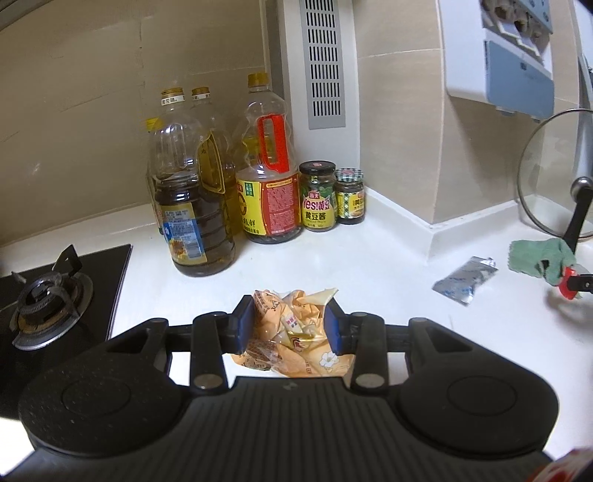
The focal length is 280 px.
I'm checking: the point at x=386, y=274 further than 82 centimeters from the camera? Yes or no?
No.

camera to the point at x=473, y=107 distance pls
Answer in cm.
32.8 centimeters.

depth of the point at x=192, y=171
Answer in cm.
36.7 centimeters.

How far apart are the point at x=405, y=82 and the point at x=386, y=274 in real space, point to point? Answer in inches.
12.2 inches.

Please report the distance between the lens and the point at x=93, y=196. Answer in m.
0.541 meters.

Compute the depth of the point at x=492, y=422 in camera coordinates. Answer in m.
0.037 meters.

